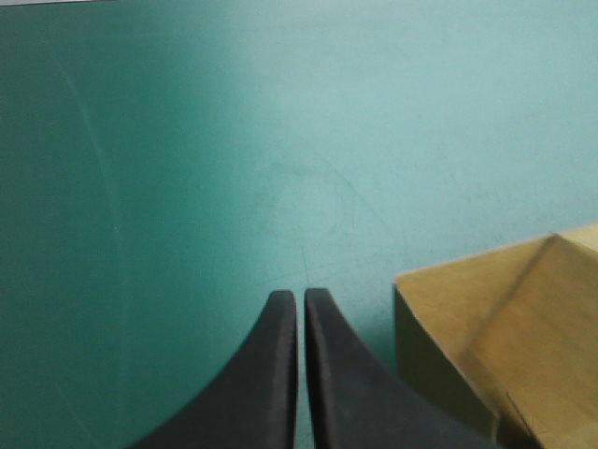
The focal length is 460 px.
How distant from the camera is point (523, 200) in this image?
427mm

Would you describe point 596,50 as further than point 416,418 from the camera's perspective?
Yes

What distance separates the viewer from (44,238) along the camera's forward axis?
1.314 feet

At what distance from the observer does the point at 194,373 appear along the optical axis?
363 mm

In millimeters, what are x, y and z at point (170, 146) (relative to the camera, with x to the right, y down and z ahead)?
(-119, -52, 440)

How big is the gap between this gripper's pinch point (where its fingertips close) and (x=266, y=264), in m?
0.280

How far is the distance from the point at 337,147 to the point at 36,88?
11.89 inches

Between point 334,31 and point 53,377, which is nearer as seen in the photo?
point 53,377

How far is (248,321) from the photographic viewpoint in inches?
14.91

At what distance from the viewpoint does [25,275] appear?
15.27 inches

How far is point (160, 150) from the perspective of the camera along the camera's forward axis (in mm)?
438

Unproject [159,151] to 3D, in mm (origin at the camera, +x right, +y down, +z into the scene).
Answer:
(-128, -48, 437)

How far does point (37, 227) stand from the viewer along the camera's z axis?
40.4cm

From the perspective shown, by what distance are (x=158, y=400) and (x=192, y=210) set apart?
157mm

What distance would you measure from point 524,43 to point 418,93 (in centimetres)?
13.9

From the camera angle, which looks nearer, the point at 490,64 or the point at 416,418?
the point at 416,418

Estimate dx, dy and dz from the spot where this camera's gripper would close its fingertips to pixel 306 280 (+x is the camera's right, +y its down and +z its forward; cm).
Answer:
(0.7, 3.5, 27.3)

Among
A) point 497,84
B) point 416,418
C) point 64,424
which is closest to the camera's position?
point 416,418

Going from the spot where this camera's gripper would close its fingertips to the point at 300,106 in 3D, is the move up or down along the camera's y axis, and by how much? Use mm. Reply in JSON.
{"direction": "up", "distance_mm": 127}

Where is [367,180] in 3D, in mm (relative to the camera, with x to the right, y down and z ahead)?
(68, -20, 432)

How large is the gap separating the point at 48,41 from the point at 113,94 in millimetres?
100

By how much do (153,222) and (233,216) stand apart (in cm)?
7.0

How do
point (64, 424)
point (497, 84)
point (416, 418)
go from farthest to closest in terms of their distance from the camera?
point (497, 84) > point (64, 424) > point (416, 418)

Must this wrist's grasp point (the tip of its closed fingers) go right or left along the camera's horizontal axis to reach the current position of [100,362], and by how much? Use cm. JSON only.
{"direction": "left", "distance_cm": 15.3}

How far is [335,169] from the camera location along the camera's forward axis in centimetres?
43.5

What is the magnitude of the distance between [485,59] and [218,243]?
0.339m

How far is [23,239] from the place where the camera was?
1.311 ft
